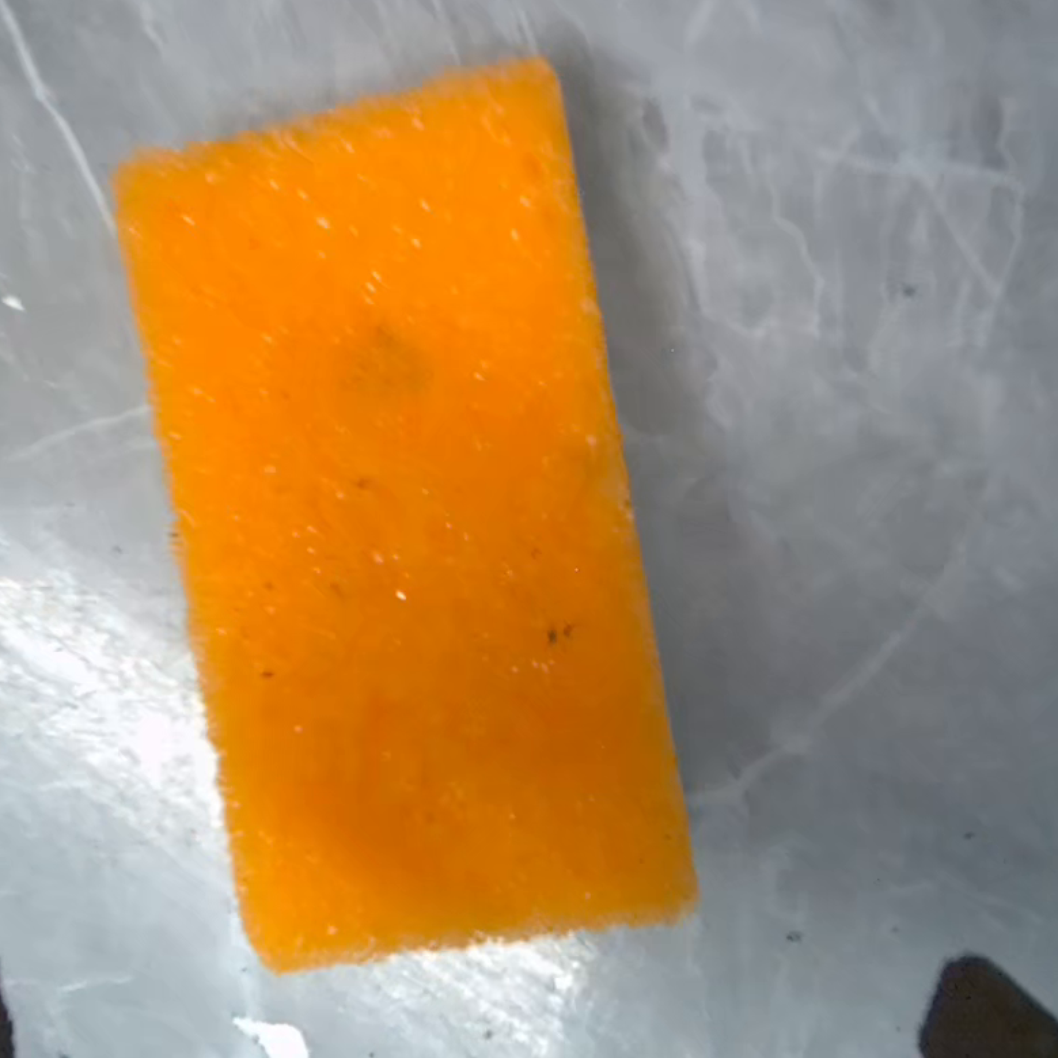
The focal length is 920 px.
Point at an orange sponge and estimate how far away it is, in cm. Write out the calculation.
Location: (360, 264)
Edge pixels: (181, 563), (624, 484)
Size in the image = sqrt((624 - 181)^2 + (563 - 484)^2) = 450 px
True size ≈ 6.6 cm
Depth = focal length * true size / size in the image = 920 * 6.6 / 450 = 13.5 cm
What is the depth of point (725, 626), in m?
0.15
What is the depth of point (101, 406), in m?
0.16
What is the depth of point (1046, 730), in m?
0.14
